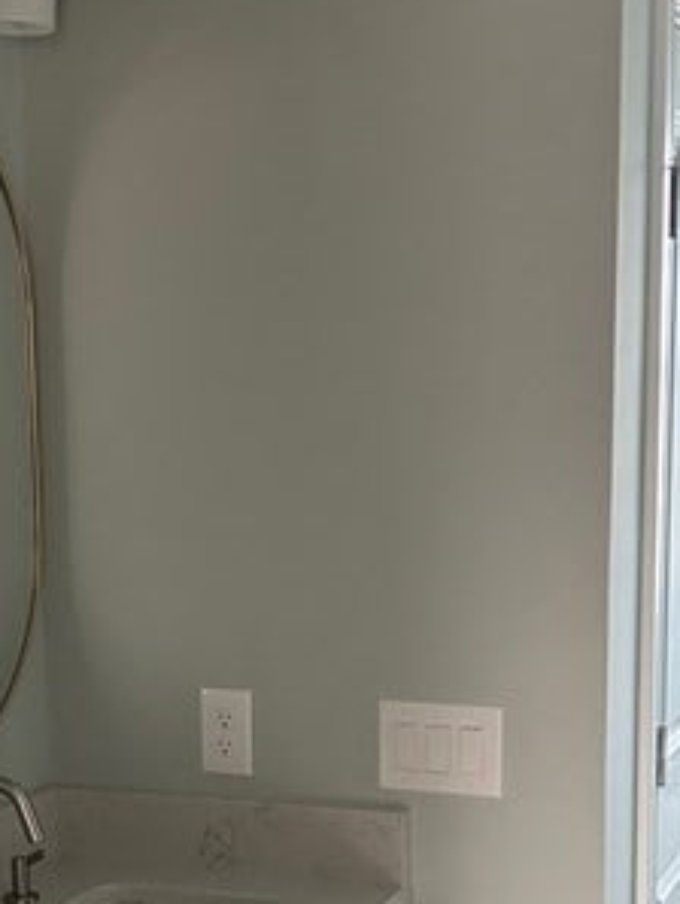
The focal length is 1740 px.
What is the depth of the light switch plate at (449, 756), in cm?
232.4
